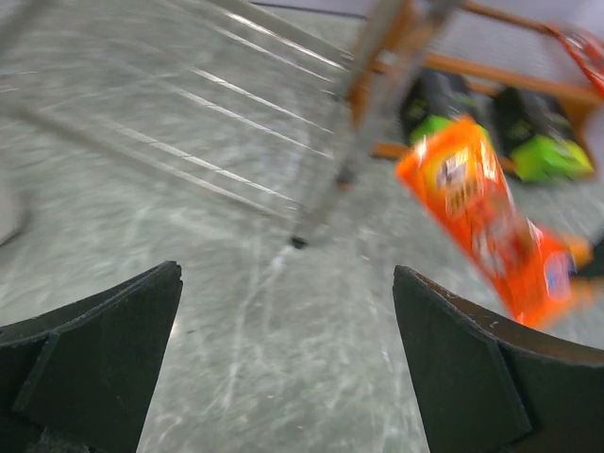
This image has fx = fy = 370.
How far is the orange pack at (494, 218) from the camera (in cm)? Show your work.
Physical size ≈ 16.2 cm
Endpoints: (428, 139), (568, 308)
Size in the image = sqrt((568 - 428)^2 + (308 - 139)^2) = 219 px
Distance from the camera = focal length * physical size / size in the image = 370 * 16.2 / 219 = 27.4 cm
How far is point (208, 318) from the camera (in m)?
0.403
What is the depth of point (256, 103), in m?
0.534
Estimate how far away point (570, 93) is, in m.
0.517
